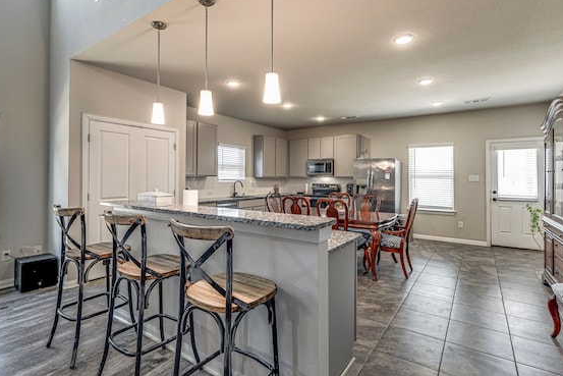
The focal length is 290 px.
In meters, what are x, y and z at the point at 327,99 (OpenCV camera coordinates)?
(0.76, -1.46, 4.72)

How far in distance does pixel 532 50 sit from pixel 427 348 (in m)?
3.06

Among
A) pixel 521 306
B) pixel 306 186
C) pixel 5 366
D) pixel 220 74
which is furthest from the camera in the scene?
pixel 306 186

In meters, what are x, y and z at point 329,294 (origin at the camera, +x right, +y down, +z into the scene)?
(0.27, 0.61, 1.67)

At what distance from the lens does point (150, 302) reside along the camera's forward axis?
2404mm

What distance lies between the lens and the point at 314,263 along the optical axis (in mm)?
1478

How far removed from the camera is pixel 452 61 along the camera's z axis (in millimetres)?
3153

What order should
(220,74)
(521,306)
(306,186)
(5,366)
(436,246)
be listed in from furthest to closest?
(306,186), (436,246), (220,74), (521,306), (5,366)

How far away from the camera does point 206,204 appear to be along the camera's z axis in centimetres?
506

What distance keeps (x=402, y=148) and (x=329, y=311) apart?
210 inches

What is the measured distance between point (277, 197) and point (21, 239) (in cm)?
321

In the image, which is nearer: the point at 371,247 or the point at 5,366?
the point at 5,366

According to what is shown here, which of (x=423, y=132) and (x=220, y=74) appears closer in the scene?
(x=220, y=74)

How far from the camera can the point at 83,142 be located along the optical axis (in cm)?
335

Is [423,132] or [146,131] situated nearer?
[146,131]

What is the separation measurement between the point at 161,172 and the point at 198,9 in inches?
99.2

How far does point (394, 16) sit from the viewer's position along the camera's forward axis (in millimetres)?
2272

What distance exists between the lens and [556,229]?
2983 mm

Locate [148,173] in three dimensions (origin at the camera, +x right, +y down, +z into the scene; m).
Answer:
(-1.84, -0.20, 4.00)

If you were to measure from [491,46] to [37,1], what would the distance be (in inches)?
206

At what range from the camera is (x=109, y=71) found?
354 cm

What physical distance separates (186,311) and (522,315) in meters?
3.04

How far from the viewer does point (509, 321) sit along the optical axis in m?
2.62
